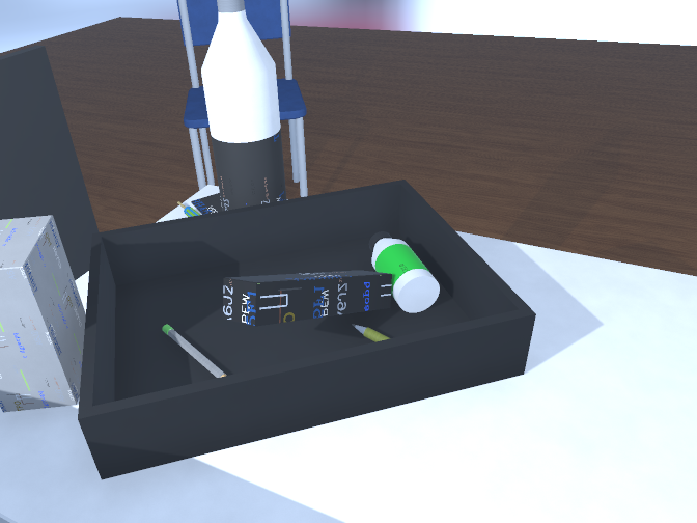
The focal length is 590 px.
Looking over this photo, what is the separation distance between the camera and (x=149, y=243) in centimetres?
69.9

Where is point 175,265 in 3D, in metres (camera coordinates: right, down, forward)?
(-0.218, 0.004, 0.726)

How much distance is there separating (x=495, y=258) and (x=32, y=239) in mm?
530

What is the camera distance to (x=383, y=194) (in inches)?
30.35

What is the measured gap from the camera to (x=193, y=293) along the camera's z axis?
0.70 meters

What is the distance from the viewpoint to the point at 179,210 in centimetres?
88.3

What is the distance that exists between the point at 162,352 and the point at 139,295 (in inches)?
4.58

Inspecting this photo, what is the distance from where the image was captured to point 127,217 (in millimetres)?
2395

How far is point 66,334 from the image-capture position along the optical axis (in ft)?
1.79

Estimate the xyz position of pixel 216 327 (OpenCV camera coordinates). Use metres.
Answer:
(-0.147, 0.073, 0.645)

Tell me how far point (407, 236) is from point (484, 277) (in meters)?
0.20

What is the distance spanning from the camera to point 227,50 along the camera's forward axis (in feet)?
2.12

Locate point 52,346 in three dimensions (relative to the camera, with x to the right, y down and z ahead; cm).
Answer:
(-26.7, 7.6, 51.0)

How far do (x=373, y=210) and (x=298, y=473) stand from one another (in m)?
0.39

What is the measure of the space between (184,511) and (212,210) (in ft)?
1.67

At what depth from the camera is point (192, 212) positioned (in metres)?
0.85

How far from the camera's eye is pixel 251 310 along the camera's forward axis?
504 mm

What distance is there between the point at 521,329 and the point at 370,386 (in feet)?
0.48
